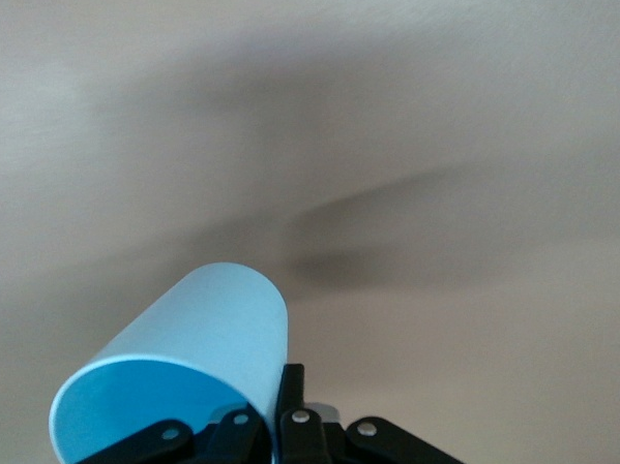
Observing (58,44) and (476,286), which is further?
(476,286)

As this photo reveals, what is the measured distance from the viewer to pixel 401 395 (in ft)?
0.942

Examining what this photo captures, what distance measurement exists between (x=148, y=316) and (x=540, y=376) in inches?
9.90

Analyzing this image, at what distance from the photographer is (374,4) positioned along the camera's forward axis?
17.7 cm

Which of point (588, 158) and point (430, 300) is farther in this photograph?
point (430, 300)

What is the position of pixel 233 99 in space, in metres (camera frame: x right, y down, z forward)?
(-0.039, -0.068, 0.204)

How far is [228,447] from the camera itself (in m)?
0.100

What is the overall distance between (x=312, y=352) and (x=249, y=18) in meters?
0.207

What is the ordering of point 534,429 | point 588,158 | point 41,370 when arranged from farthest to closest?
point 41,370
point 534,429
point 588,158

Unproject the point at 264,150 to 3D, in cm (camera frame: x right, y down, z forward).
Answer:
(-2.4, -4.4, 21.5)

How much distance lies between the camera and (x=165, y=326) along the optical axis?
0.132 metres

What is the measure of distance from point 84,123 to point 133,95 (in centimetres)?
3.6

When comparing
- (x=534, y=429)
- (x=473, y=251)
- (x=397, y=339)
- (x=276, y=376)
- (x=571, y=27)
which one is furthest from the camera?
(x=534, y=429)

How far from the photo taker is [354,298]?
0.827ft

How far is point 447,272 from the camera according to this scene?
0.235m

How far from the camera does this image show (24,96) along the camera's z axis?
0.713 feet

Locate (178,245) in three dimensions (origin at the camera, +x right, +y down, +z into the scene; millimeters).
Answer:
(-82, 8, 250)

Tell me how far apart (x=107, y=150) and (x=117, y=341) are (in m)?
0.138

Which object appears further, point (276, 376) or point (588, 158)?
point (588, 158)

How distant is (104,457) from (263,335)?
64 mm

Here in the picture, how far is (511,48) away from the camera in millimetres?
178

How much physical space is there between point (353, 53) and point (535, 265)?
0.154 meters

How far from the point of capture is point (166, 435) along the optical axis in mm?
106
